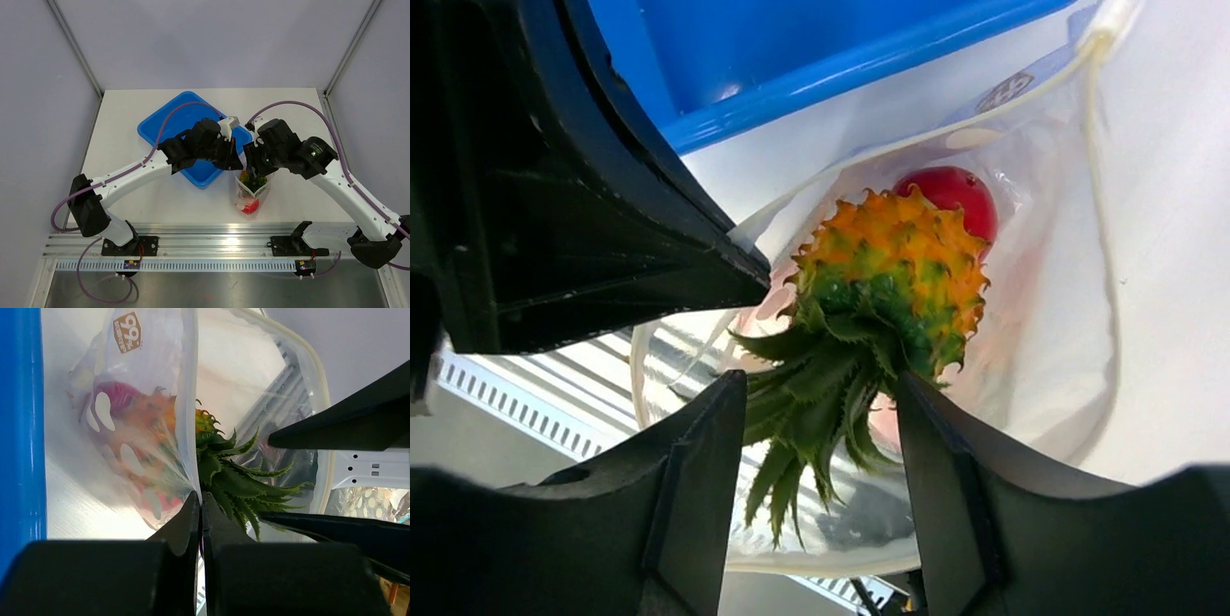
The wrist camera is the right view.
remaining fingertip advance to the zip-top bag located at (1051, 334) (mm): 152
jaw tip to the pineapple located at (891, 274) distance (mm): 84
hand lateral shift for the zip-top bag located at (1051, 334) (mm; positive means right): 175
